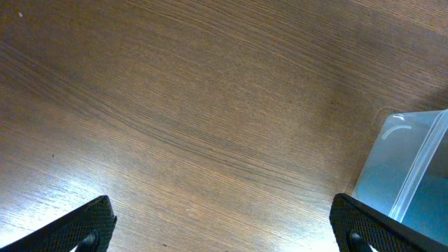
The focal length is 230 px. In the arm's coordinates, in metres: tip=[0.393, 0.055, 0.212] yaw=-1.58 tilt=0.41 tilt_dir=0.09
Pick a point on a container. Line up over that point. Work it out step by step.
Container: at (402, 185)
Going straight down, the gripper lands at: (229, 143)
Error right in the image ≈ 0.162 m
Error up in the image ≈ -0.024 m
Image right, in the arm's axes = (cos(yaw), sin(yaw)) = (cos(-1.58), sin(-1.58)) = (-0.009, -1.000)
Image up, in the arm's axes = (-sin(yaw), cos(yaw)) = (1.000, -0.009)
Move = error right × image right + error up × image up = 0.162 × (-0.009, -1.000) + (-0.024) × (1.000, -0.009) = (-0.025, -0.162) m
New position = tip + move = (0.393, 0.055) + (-0.025, -0.162) = (0.368, -0.107) m
Distance to move = √((-0.025)² + (-0.162)²) = 0.164 m
Already lined up (within 0.02 m)? 0.164 ≥ 0.02, so no
